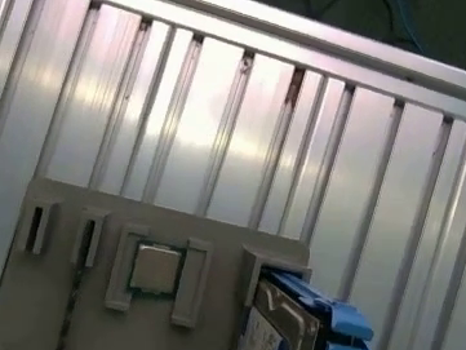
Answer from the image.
**Question:** Suppose the chip at pixel (152, 266) was accidentally set down in the disk's spot. To return it, should it go left or right in this view?
**Answer:** Left.

**Question:** Looking from the camera, where would a wedge on the disk stop it from drifting sideways into the chip at pixel (152, 266), right or left?
**Answer:** Left.

**Question:** If this photo were flipped upside down, would the disk appear above the chip at pixel (152, 266)?
**Answer:** Yes.

